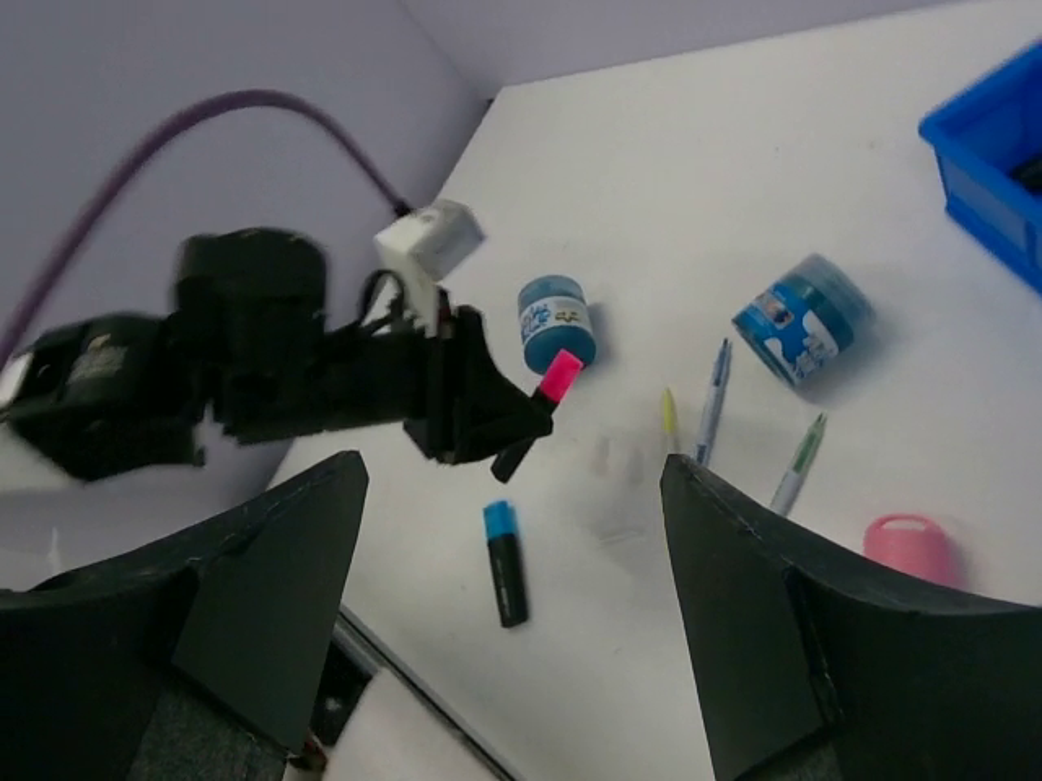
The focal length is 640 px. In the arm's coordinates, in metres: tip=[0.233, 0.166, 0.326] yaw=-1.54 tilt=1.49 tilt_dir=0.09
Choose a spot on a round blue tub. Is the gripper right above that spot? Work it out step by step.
Round blue tub: pixel (556, 321)
Going straight down, the gripper lands at: (862, 673)
Gap right in the picture ≈ -0.154 m
Gap up in the picture ≈ 0.286 m
Picture right, in the arm's axes = (cos(yaw), sin(yaw)) = (cos(-1.54), sin(-1.54)) = (0.031, -1.000)
Picture up, in the arm's axes = (-sin(yaw), cos(yaw)) = (1.000, 0.031)
Move = gap right * picture right + gap up * picture up = -0.154 * (0.031, -1.000) + 0.286 * (1.000, 0.031) = (0.281, 0.163) m
Target = tip + move = (0.233, 0.166) + (0.281, 0.163) = (0.514, 0.329) m
Distance to move = sqrt(0.281^2 + 0.163^2) = 0.325 m
Lined up (within 0.02 m)? 0.325 >= 0.02, so no
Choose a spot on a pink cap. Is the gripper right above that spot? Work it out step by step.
Pink cap: pixel (551, 388)
Going straight down, the gripper lands at: (862, 673)
Gap right in the picture ≈ -0.125 m
Gap up in the picture ≈ 0.177 m
Picture right, in the arm's axes = (cos(yaw), sin(yaw)) = (cos(-1.54), sin(-1.54)) = (0.031, -1.000)
Picture up, in the arm's axes = (-sin(yaw), cos(yaw)) = (1.000, 0.031)
Move = gap right * picture right + gap up * picture up = -0.125 * (0.031, -1.000) + 0.177 * (1.000, 0.031) = (0.173, 0.130) m
Target = tip + move = (0.233, 0.166) + (0.173, 0.130) = (0.406, 0.296) m
Distance to move = sqrt(0.173^2 + 0.130^2) = 0.216 m
Lined up (within 0.02 m)? 0.216 >= 0.02, so no
